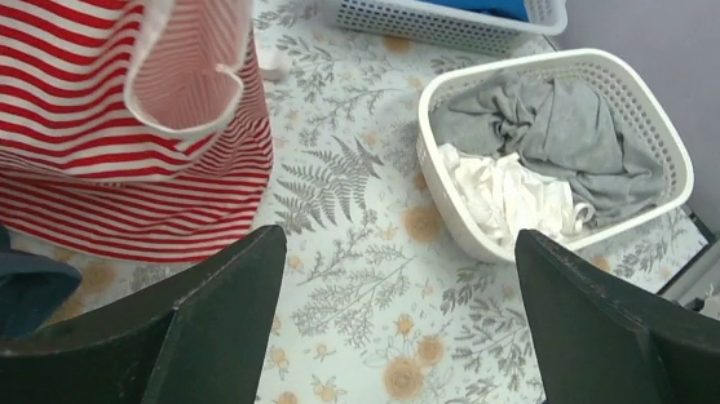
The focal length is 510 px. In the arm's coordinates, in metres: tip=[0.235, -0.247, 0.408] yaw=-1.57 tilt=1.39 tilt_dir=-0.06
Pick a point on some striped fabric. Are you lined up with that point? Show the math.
Striped fabric: pixel (136, 143)
Where the gripper would land if it went straight down: (264, 386)
Offset right in the image ≈ -0.103 m
Offset up in the image ≈ 0.083 m
Image right, in the arm's axes = (cos(yaw), sin(yaw)) = (cos(-1.57), sin(-1.57)) = (0.001, -1.000)
Image up, in the arm's axes = (-sin(yaw), cos(yaw)) = (1.000, 0.001)
Move = offset right · image right + offset up · image up = -0.103 · (0.001, -1.000) + 0.083 · (1.000, 0.001) = (0.083, 0.103) m
Target = tip + move = (0.235, -0.247) + (0.083, 0.103) = (0.318, -0.144) m
Length of the move = √(0.083² + 0.103²) = 0.132 m
Lined up (within 0.02 m)? 0.132 ≥ 0.02, so no
